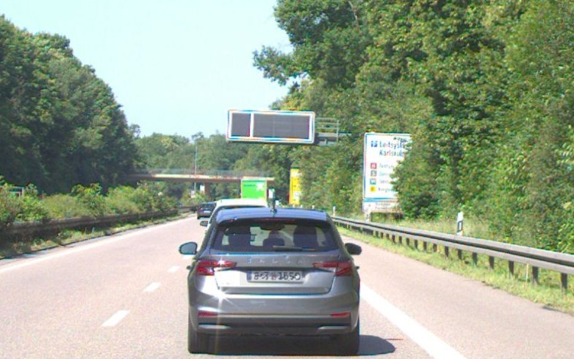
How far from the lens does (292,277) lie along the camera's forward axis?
77.3 ft

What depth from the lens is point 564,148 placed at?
5736 centimetres

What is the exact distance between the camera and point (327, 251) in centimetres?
2340

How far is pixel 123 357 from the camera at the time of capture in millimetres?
23532
